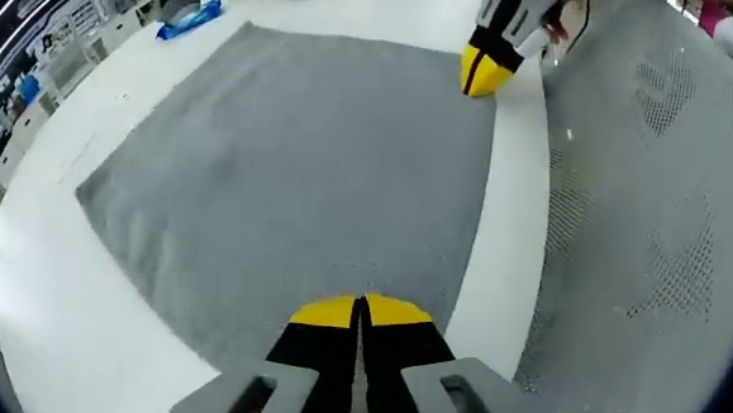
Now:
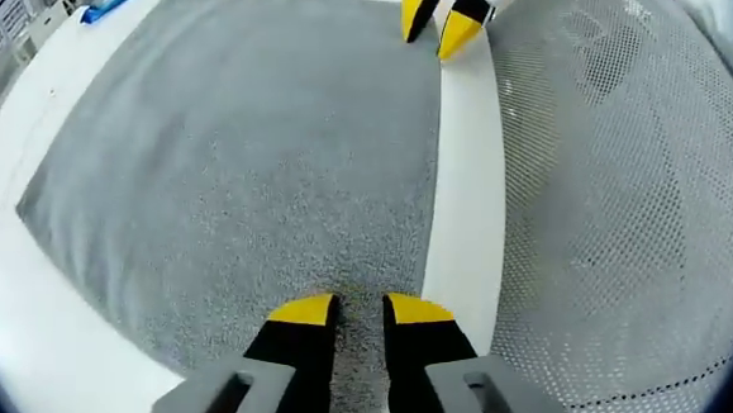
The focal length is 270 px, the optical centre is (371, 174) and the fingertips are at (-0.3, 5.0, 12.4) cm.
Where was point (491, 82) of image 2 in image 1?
[543, 132]
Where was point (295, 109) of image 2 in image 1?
[354, 146]
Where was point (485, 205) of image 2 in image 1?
[524, 247]
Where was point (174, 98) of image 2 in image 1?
[242, 121]
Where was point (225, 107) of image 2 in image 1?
[290, 136]
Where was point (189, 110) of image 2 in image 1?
[255, 134]
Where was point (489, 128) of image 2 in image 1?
[535, 175]
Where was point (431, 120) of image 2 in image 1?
[480, 167]
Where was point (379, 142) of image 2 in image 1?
[428, 183]
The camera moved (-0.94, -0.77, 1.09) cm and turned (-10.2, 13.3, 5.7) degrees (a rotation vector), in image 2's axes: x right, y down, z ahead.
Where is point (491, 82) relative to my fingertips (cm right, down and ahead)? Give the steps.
Same point in image 1: (543, 132)
Lens distortion: too large to triangulate
Depth ≈ 21.6 cm
Right of the camera ≈ 10.9 cm
Down from the camera ≈ -8.2 cm
From the fingertips = (right, down, depth) - fingertips = (10.9, -8.2, 21.6) - (-0.3, 5.0, 12.4) = (11.2, -13.2, 9.2) cm
Is that point where the fingertips would close? no
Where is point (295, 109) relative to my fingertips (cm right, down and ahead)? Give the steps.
Same point in image 1: (354, 146)
Lens distortion: too large to triangulate
Depth ≈ 17.2 cm
Right of the camera ≈ -5.1 cm
Down from the camera ≈ -4.3 cm
From the fingertips = (right, down, depth) - fingertips = (-5.1, -4.3, 17.2) - (-0.3, 5.0, 12.4) = (-4.8, -9.3, 4.8) cm
Is that point where the fingertips would close? no
